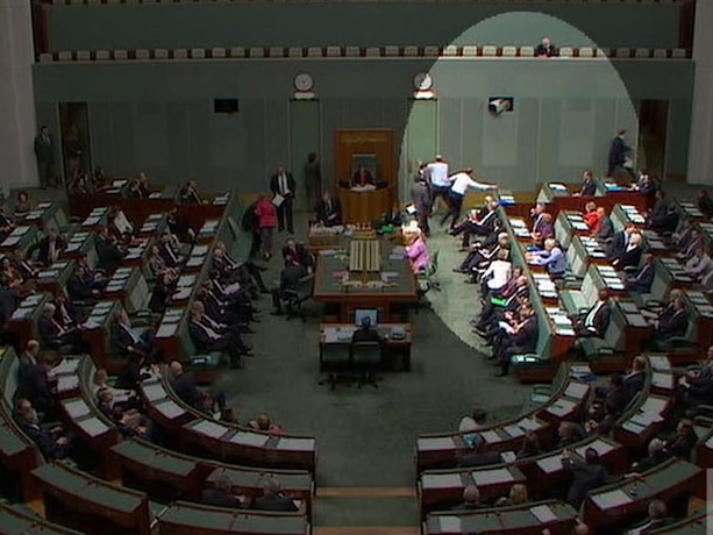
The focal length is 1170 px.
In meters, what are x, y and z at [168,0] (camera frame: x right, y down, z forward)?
(-4.17, -5.91, 26.01)

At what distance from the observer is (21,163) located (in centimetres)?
2493

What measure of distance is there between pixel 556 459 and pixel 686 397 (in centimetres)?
266

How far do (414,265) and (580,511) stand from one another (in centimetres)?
811

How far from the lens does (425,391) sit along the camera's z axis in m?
16.1

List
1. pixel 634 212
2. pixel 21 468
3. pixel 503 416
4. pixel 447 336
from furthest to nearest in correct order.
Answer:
pixel 634 212 → pixel 447 336 → pixel 503 416 → pixel 21 468

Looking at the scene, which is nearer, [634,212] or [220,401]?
[220,401]

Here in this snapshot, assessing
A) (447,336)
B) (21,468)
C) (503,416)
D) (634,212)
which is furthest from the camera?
(634,212)

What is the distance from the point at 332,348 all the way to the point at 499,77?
10563 millimetres

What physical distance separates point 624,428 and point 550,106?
43.5 ft

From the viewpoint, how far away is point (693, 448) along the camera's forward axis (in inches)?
496

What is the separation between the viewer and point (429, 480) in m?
12.2

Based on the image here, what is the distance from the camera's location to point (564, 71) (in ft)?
81.9

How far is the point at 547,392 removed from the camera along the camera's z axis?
15040 millimetres

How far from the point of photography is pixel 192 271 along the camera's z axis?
1885 cm

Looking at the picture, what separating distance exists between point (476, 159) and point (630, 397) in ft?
39.5

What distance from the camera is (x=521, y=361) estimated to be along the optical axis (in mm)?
16181

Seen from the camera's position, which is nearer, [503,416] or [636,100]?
[503,416]

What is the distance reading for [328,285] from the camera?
17.9 meters

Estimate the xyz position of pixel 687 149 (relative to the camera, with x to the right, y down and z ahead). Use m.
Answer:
(7.25, -2.58, 25.20)

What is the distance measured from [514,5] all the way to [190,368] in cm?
1286

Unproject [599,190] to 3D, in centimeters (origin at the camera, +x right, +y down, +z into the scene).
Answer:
(490, -156, 2328)

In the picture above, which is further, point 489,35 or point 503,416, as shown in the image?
point 489,35
